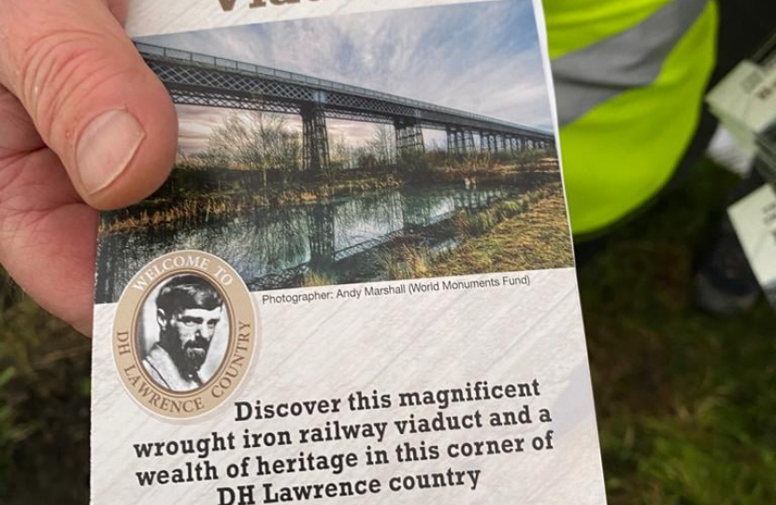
[request] Distance from camera to the portrait of a man: does it exceed 4 inches?
a) Yes b) No
[reply] a)
[request] Does the spot at pixel (18, 182) fall at a range of less than 4.3 inches from the camera?
a) No b) Yes
[reply] a)
[request] distance from camera to the circular logo?
a) 8 inches b) 17 inches c) 78 inches d) 37 inches
[reply] a)
[request] Range to the spot at pixel (516, 370)?
a) 4 inches b) 8 inches c) 2 inches d) 16 inches
[reply] b)
[request] distance from the portrait of a man seen at (184, 332) to the spot at pixel (120, 109)?
a) 1 inch b) 2 inches
[reply] b)
[request] Could you estimate how far the spot at pixel (120, 109) is from the camera?
a) 16 inches b) 58 inches c) 8 inches d) 30 inches
[reply] c)
[request] Between the spot at pixel (472, 28) and the circular logo seen at (183, 335), what's the distance? Round it.
[reply] 3 inches.
[request] Please tell me the depth of the spot at pixel (472, 28) as seen from the camera.
a) 40 inches b) 19 inches c) 9 inches d) 85 inches
[reply] c)
